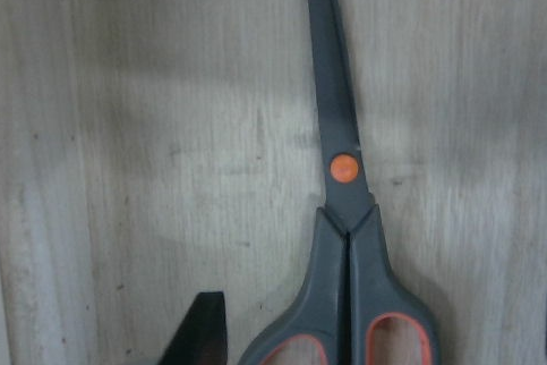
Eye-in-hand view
Verify: TCP axis passes within 0.036 m of the scissors @ (350, 293).
(A) No
(B) Yes

B

